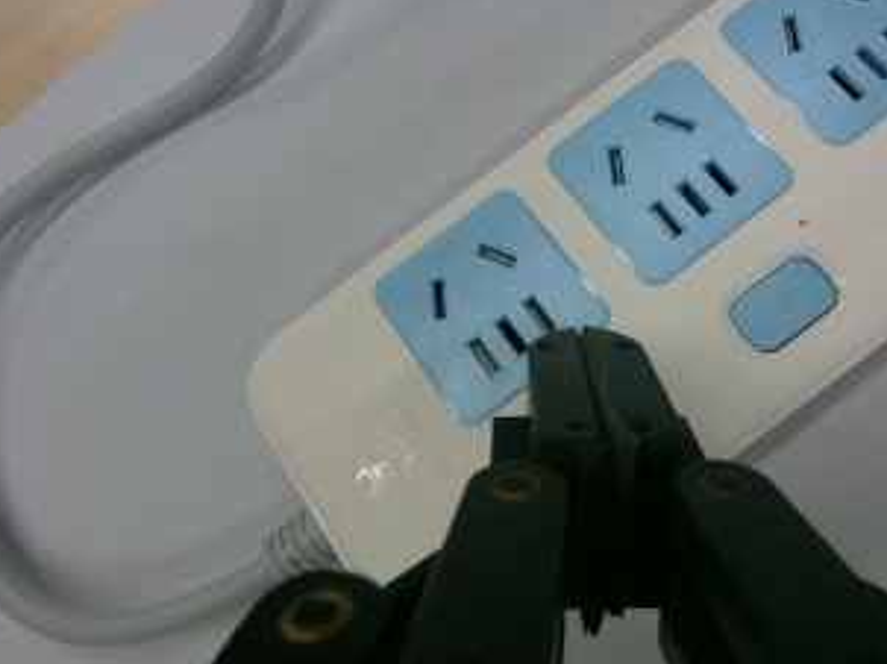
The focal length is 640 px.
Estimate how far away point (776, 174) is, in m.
0.117
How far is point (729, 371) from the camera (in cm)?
11.3
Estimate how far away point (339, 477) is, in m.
0.119
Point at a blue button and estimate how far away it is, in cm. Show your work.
Pixel: (791, 301)
Opposite edges: (744, 333), (824, 274)
Apparent size = √((824 − 744)² + (333 − 274)²) = 99 px
Actual size ≈ 1.8 cm
Depth = focal length × actual size ÷ apparent size = 640 × 1.8 ÷ 99 = 11.6 cm
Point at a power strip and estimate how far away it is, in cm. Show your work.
Pixel: (856, 130)
Opposite edges: (581, 106), (803, 402)
Apparent size = √((803 − 581)² + (402 − 106)²) = 370 px
Actual size ≈ 7.0 cm
Depth = focal length × actual size ÷ apparent size = 640 × 7.0 ÷ 370 = 12.1 cm
